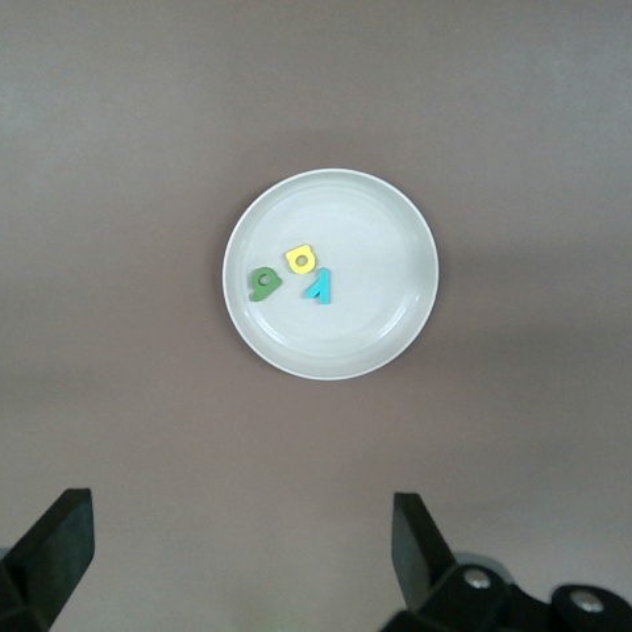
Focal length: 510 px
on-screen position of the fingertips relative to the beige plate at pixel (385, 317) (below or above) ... Below.
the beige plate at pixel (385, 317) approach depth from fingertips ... 33.6 cm.
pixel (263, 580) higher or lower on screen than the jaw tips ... Lower.
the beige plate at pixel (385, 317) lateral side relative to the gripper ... Right.
